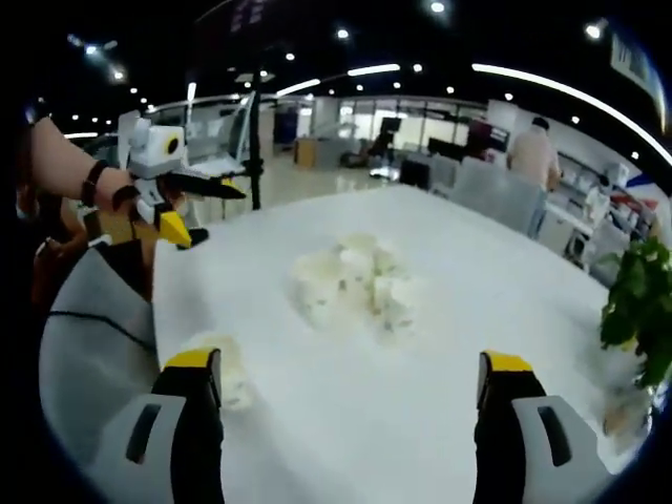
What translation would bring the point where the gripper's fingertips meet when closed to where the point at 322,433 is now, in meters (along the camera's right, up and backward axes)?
(-0.037, -0.138, -0.057)

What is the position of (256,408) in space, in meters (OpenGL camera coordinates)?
(-0.104, -0.178, -0.198)

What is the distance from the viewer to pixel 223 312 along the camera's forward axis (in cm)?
31.9

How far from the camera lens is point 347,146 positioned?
16.771ft

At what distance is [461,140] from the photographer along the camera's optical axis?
4.302m

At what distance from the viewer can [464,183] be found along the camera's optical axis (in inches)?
38.06

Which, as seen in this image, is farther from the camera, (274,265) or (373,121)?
(373,121)

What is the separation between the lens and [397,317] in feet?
0.889

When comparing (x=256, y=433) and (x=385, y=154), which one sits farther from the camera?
(x=385, y=154)

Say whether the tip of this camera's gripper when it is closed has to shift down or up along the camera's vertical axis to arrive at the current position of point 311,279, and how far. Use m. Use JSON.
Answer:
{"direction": "up", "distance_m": 0.023}

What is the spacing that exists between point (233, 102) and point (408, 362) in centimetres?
683.9

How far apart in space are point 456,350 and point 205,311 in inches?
16.16

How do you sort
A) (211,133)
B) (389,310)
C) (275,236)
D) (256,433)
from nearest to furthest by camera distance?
1. (256,433)
2. (389,310)
3. (275,236)
4. (211,133)

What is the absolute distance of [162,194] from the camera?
7.73 inches

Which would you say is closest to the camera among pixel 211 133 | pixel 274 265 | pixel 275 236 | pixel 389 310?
pixel 389 310

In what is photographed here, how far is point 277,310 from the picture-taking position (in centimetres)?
34.1

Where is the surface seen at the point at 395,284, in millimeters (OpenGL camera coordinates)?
(64, -37, -290)

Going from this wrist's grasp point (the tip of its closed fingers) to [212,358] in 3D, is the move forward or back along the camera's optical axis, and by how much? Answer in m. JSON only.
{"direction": "back", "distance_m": 0.041}

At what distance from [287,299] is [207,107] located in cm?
660.5

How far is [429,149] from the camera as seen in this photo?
4.497m

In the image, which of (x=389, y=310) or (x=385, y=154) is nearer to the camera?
(x=389, y=310)

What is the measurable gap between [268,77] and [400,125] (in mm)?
3579

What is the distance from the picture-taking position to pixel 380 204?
84.1 centimetres

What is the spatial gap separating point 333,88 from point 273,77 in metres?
1.771

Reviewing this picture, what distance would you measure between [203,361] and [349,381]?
0.692 feet

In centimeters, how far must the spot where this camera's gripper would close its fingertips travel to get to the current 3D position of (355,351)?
17.8

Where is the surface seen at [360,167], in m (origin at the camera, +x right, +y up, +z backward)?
(0.349, 2.247, -5.364)
